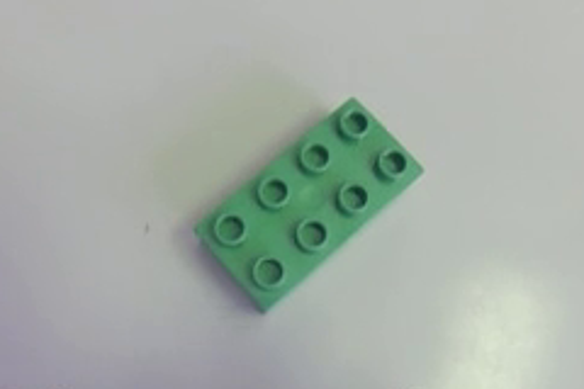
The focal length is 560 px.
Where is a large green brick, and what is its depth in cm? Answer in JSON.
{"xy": [310, 207], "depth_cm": 15.4}
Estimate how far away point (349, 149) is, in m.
0.16
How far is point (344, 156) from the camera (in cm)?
15.6
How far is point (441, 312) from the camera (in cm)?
16.8
